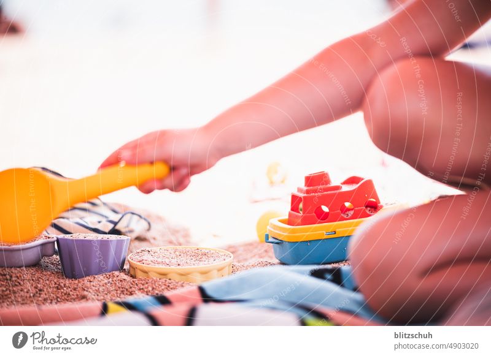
### What's the span of the shovel handle @ (x=113, y=180) along its longest direction (centimeters)?
10.2

### what length is the beige round mold @ (x=184, y=271)
Report lengths in centimeters.
9.4

### Can you tell whether the shovel handle @ (x=113, y=180) is broader than 5 cm?
no

### Okay, and how long is the purple sand mold @ (x=91, y=255) (centimeters)?
6.4

### If I'm looking through this camera, how far away is the toy boat @ (x=323, y=219) (centimeters)?
85.9

### How far apart are the shovel handle @ (x=113, y=180) and the beige round mold @ (x=184, y=271) in real space, point to point (centimeters)?
11.7

